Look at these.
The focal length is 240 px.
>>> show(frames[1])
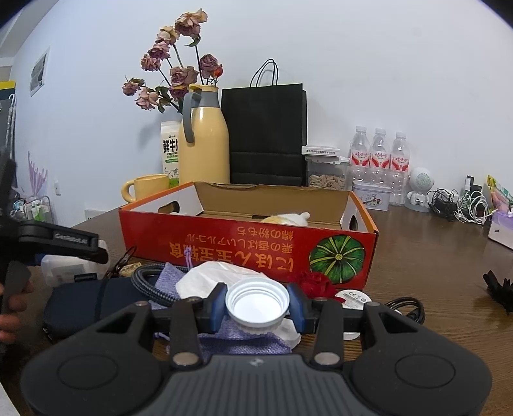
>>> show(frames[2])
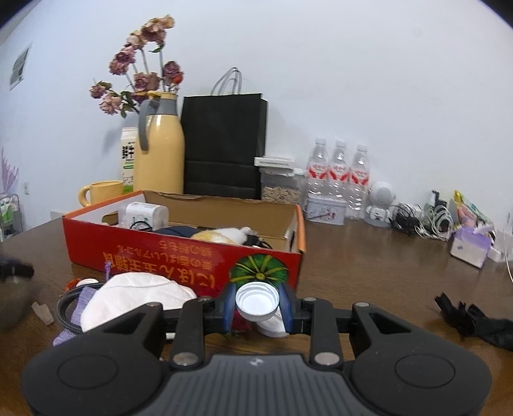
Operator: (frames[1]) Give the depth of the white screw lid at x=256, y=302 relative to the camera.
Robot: 12.0 cm, roughly.
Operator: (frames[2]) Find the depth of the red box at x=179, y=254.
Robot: 23.6 cm or so.
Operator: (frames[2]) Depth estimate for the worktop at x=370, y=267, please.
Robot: Its depth is about 36.1 cm.
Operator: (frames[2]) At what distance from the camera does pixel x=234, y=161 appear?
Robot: 64.6 cm from the camera.
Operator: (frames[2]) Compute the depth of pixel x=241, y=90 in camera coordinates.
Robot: It's roughly 71.3 cm from the lens.
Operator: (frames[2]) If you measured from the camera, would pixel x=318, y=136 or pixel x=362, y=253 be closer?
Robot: Pixel x=362, y=253 is nearer.
